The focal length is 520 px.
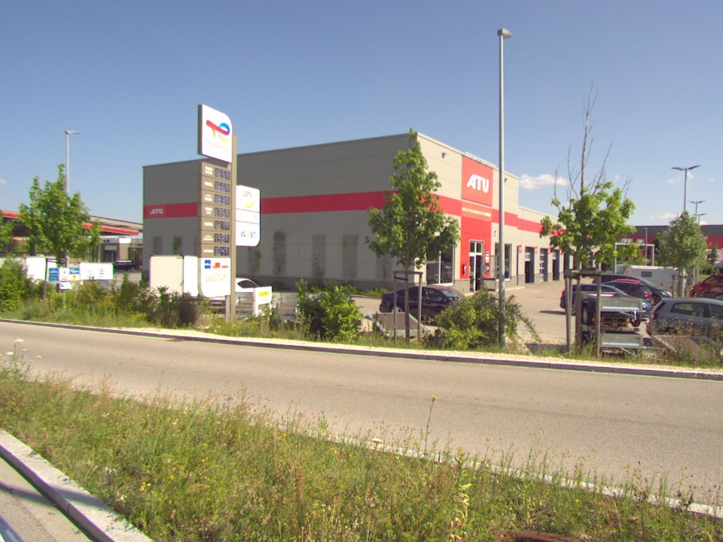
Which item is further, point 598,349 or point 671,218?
point 671,218

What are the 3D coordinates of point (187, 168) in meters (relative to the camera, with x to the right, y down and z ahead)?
(-12.81, -7.42, 39.61)

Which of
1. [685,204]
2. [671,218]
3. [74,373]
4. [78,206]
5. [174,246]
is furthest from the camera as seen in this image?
[174,246]

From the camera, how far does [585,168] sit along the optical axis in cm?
1021

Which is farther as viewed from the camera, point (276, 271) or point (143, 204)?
point (143, 204)

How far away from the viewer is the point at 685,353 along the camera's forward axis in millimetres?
10387

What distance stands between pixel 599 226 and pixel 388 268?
19471 millimetres

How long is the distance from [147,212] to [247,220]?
94.3 ft

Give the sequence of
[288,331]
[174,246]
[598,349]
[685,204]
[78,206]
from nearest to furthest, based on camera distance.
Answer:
[598,349]
[288,331]
[78,206]
[685,204]
[174,246]

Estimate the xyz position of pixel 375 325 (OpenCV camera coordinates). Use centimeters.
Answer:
(48, 168, 1664)

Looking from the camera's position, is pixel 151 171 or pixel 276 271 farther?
pixel 151 171

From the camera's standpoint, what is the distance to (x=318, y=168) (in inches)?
1275

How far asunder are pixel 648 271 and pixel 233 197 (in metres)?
34.7

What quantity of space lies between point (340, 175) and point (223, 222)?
54.2 feet

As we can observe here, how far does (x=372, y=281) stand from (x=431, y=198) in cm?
1753

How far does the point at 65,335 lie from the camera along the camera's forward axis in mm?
14226

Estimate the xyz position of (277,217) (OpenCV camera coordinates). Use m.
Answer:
(-5.41, -3.44, 34.44)

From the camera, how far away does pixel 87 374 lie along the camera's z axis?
8384 millimetres

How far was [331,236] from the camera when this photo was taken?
31817 millimetres

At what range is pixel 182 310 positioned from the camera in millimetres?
17050

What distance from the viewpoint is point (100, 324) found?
51.8 feet

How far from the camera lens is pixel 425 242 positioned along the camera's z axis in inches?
501

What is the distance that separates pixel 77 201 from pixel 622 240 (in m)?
19.1
